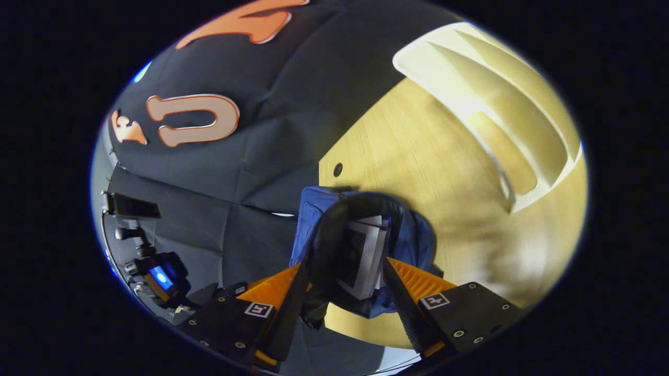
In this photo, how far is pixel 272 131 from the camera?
1.683 ft

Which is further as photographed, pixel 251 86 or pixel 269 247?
pixel 269 247

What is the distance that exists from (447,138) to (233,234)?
0.881 meters

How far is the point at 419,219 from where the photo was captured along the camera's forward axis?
27.4 cm

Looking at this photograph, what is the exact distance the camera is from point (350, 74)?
0.355m

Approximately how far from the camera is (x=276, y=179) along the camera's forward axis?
2.498ft

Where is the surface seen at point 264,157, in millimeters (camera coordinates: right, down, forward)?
(-289, -158, 625)

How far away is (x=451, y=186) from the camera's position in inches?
9.88

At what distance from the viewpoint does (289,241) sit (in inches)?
29.17

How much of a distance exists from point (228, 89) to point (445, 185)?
0.571 metres

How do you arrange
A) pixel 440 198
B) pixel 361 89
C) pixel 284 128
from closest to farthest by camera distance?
pixel 440 198
pixel 361 89
pixel 284 128

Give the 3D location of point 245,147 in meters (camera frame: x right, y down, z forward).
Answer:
(-0.336, -0.187, 0.541)

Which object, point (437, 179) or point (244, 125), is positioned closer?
point (437, 179)

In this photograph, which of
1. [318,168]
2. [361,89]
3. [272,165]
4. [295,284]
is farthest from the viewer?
[318,168]

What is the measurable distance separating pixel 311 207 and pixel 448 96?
1.410ft

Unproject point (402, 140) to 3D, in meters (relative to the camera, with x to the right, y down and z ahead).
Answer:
(0.166, -0.142, 0.372)

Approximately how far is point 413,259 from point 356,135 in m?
0.480

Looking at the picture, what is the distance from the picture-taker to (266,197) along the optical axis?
0.790 m

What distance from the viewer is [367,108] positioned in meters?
0.511

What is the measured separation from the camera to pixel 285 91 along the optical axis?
0.369 metres

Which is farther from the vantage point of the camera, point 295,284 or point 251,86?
point 251,86

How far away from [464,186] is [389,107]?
348 mm

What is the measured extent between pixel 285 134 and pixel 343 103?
9.26 inches
